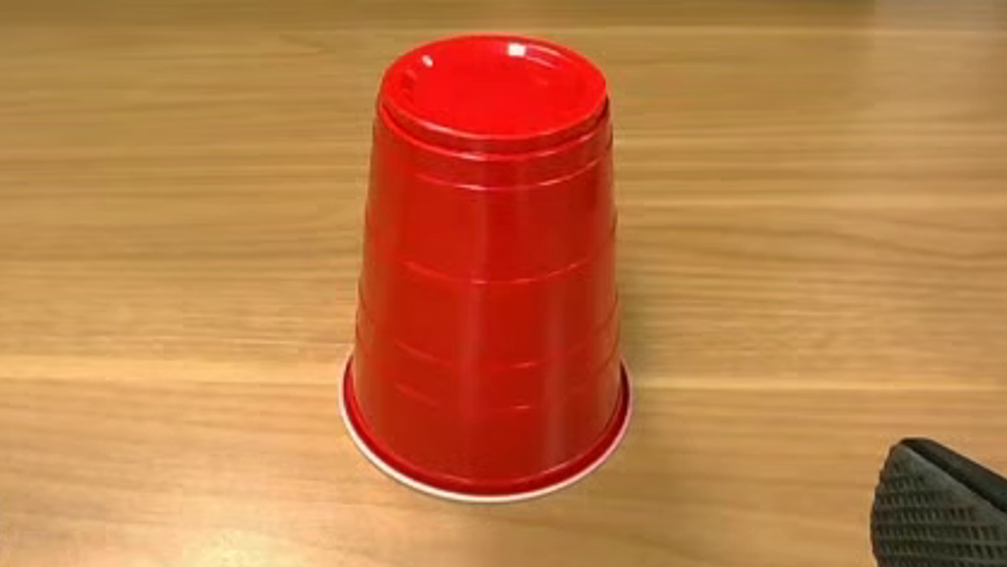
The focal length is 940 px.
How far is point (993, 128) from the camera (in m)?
0.45
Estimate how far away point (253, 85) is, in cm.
50.1
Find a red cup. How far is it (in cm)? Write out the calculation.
Position in the image: (486, 378)
Edges: (485, 37), (485, 498)
Span in pixels = 498 - 37 = 461 px
Real span ~ 13.5 cm
Distance = focal length * real span / span in pixels = 940 * 13.5 / 461 = 27.5 cm
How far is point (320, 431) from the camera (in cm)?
29.9
